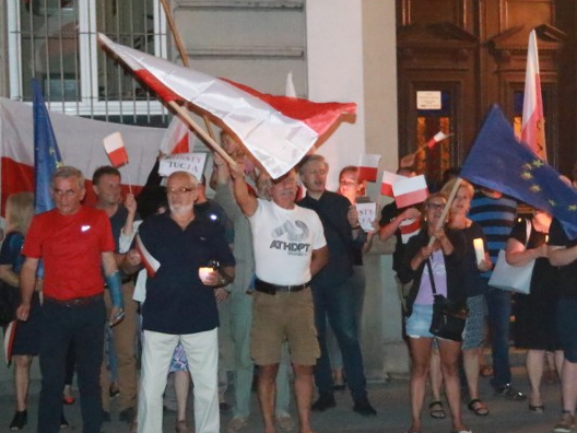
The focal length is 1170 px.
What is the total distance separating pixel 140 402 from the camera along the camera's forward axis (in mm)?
8191

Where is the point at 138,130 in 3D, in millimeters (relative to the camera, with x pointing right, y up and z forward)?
(-1418, 809, 11080)

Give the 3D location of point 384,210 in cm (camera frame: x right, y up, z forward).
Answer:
(90, 6, 1094)

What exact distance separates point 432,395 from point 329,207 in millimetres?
1959

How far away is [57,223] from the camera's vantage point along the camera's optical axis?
8124mm

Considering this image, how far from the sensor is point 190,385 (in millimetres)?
10417

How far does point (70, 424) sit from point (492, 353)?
13.1ft

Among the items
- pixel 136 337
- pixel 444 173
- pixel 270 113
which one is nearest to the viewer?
pixel 270 113

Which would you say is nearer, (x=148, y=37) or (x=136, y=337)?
(x=136, y=337)

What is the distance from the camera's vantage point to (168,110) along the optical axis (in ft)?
38.8

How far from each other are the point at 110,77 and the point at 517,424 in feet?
18.7

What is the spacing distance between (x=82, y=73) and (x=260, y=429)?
15.6 ft

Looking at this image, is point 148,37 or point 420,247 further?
point 148,37

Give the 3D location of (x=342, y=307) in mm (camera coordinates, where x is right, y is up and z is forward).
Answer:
(456, -770, 9802)

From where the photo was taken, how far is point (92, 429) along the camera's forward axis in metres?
8.18

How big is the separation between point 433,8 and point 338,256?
419 centimetres

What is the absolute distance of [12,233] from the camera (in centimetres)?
941

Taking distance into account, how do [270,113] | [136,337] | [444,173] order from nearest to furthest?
1. [270,113]
2. [136,337]
3. [444,173]

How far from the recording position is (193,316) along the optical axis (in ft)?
26.6

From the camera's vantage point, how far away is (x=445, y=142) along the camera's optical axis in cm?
1285

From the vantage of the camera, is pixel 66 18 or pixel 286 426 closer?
pixel 286 426

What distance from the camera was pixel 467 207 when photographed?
9.49 metres

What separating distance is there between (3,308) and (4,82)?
3116 mm
